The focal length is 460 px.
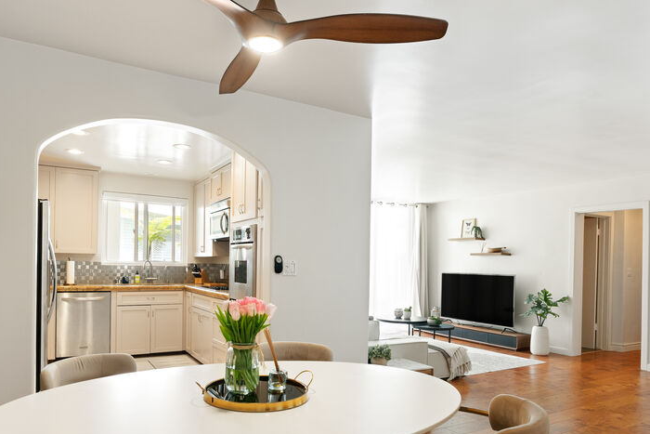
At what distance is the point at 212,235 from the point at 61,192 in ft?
6.23

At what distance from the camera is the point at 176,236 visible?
6637 mm

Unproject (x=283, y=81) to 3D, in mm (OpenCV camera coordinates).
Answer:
(-285, -884, 3150)

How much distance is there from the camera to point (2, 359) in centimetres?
236

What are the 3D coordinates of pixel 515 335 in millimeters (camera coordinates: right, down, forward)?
(2862, 1810, 7193)

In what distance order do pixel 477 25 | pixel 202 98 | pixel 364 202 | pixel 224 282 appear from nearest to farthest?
1. pixel 477 25
2. pixel 202 98
3. pixel 364 202
4. pixel 224 282

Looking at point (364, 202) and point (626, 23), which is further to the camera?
point (364, 202)

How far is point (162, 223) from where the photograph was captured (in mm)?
6539

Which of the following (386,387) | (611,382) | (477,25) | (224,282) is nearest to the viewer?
(386,387)

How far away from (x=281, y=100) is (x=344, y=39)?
170cm

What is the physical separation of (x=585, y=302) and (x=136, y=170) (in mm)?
6861

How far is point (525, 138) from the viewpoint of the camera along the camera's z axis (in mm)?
4555

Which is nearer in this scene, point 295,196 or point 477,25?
point 477,25

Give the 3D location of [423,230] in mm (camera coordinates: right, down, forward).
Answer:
(1861, 300, 9130)

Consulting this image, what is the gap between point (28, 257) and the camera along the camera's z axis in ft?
8.14

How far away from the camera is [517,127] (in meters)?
4.22

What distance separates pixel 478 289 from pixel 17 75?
7224mm

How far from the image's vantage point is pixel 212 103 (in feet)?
10.5

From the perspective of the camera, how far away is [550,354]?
22.6ft

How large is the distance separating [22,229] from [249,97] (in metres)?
1.71

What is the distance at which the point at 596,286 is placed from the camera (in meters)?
7.46

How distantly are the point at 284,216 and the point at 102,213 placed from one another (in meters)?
3.80

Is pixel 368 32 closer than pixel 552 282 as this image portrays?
Yes
